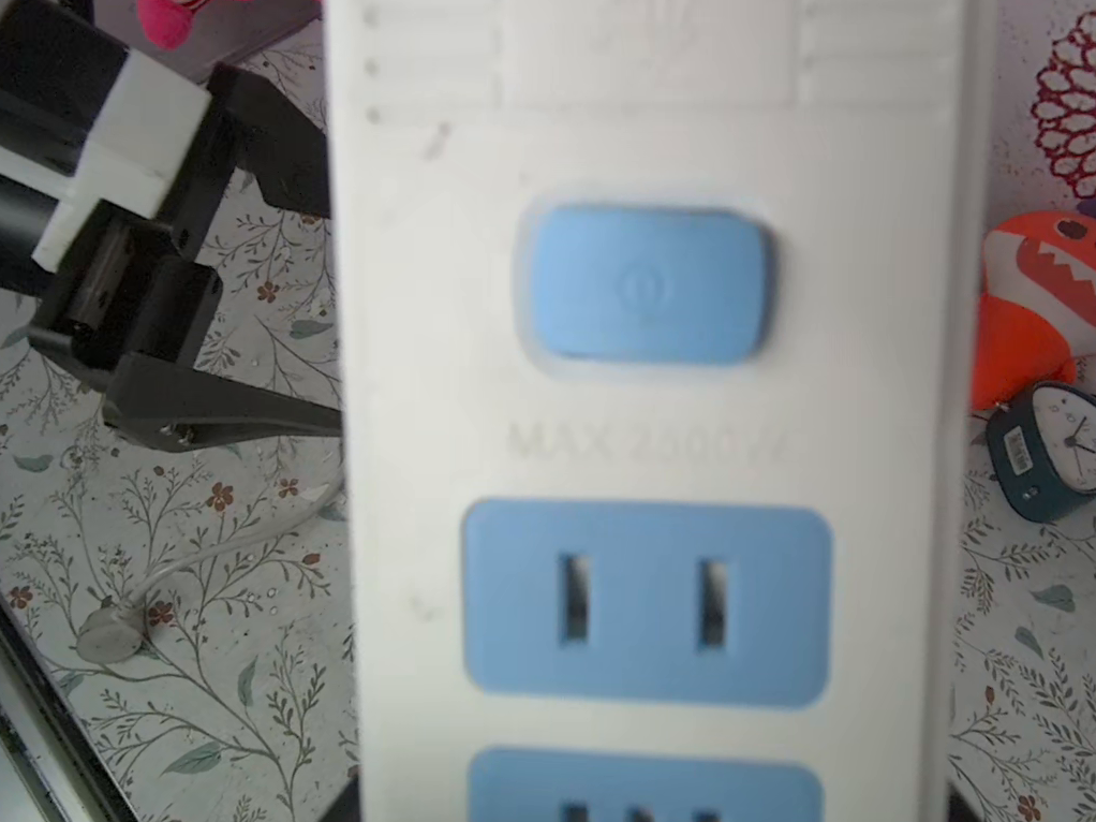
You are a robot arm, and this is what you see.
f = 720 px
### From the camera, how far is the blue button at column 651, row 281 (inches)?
~2.3 in

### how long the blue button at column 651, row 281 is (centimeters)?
~1.9 cm

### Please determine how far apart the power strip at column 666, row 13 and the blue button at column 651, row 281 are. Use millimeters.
~19 mm

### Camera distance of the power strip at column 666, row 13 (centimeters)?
~5.6 cm

